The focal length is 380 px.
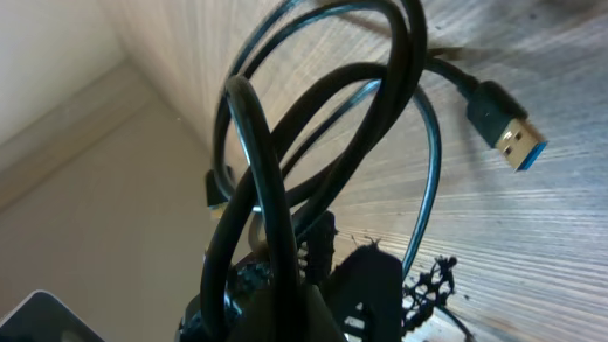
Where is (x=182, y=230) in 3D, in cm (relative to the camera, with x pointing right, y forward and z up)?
(-27.2, 84.3, -13.3)

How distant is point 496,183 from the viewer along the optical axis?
0.19 meters

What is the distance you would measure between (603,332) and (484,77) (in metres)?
0.16

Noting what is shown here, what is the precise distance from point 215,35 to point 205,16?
0.02m

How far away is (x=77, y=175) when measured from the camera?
801mm

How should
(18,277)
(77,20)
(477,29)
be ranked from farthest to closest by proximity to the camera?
(18,277) → (77,20) → (477,29)

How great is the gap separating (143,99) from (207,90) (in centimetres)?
43.5

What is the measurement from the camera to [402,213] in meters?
0.30

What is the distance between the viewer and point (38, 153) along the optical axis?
0.78 metres

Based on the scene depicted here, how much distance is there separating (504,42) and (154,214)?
0.82 metres

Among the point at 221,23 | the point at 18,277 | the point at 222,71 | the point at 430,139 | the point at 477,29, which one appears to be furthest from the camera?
the point at 18,277

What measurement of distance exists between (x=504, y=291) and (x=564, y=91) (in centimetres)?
17.8

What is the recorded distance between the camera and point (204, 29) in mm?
341

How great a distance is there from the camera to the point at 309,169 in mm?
398

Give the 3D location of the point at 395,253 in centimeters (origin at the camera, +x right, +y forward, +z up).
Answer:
(8.9, 37.6, -8.1)

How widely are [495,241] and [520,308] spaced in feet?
0.24

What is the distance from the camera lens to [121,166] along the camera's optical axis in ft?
2.70

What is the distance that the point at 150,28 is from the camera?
48.8 cm

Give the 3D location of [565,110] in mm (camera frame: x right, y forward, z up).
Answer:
(91, 133, 21)

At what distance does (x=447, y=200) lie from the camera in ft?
0.77

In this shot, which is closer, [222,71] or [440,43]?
[440,43]

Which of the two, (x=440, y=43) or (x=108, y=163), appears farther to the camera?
(x=108, y=163)

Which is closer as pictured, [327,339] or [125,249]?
[327,339]
